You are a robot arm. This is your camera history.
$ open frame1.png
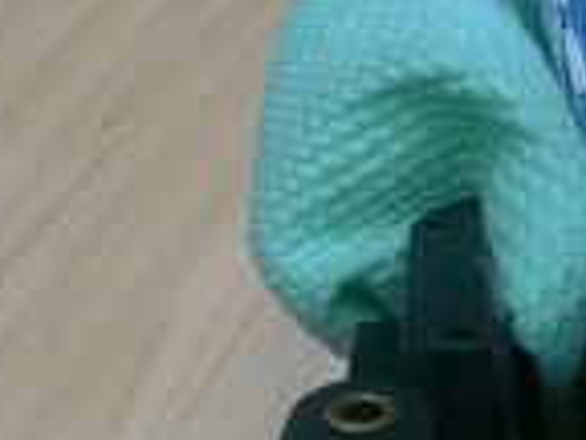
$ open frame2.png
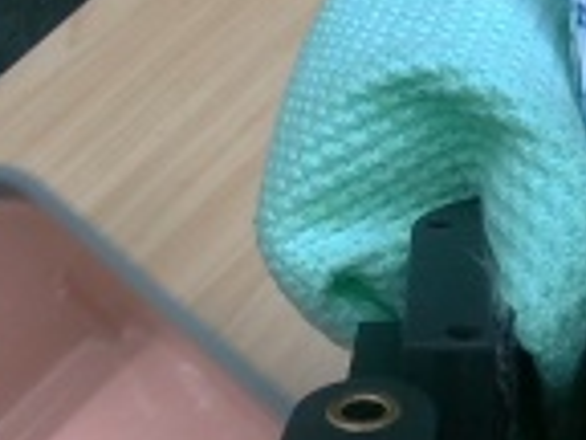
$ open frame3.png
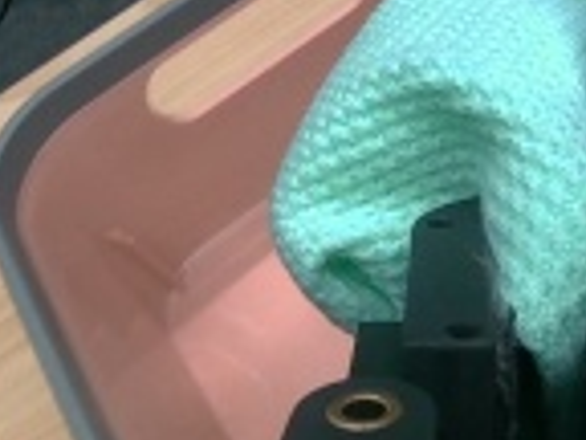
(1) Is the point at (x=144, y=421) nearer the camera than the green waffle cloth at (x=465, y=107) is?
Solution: No.
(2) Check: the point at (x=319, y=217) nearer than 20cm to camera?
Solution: Yes.
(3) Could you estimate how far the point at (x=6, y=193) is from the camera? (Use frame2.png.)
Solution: Approx. 27.5cm.
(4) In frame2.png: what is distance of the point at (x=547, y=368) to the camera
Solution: Approx. 8.7cm.
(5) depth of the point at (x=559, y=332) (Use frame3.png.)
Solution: Approx. 8.8cm.
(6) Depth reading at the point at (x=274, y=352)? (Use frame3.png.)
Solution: Approx. 30.5cm.
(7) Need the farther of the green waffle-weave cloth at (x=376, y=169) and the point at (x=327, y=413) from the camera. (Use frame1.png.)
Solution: The green waffle-weave cloth at (x=376, y=169).
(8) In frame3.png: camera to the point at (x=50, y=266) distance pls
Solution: Approx. 26.8cm.
